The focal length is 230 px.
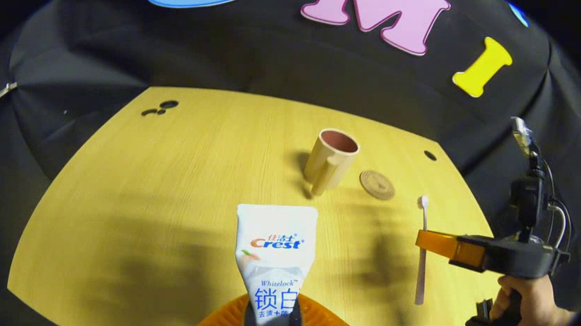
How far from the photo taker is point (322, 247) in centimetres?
32.2

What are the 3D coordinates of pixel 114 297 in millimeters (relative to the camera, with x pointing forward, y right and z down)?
(169, -227, 184)

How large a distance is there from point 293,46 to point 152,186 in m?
0.509

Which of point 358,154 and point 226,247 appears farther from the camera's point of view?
point 358,154

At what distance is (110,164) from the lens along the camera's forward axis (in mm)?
341

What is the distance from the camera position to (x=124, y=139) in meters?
0.406

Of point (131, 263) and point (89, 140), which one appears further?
point (89, 140)

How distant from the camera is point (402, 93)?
2.060ft

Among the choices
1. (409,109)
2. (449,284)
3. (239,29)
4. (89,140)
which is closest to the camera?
(449,284)

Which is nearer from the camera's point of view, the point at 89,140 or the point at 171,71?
the point at 89,140

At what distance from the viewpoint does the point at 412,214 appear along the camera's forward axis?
0.437 metres

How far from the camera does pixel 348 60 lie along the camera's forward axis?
555 millimetres

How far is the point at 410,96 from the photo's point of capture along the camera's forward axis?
633 millimetres

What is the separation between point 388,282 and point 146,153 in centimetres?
52.3

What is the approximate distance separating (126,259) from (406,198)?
1.842 feet

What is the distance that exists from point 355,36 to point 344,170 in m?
0.410

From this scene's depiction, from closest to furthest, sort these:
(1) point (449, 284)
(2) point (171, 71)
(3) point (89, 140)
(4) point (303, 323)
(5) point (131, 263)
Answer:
(4) point (303, 323), (5) point (131, 263), (1) point (449, 284), (3) point (89, 140), (2) point (171, 71)

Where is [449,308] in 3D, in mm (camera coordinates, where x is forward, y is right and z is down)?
(263, 325, 297)

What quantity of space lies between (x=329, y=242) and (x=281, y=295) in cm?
24.3

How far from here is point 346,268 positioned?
30.0cm

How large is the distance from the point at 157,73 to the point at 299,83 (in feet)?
1.436

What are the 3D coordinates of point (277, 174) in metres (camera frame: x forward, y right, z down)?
(0.426, -0.025, 0.025)

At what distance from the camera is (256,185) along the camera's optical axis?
1.290 feet
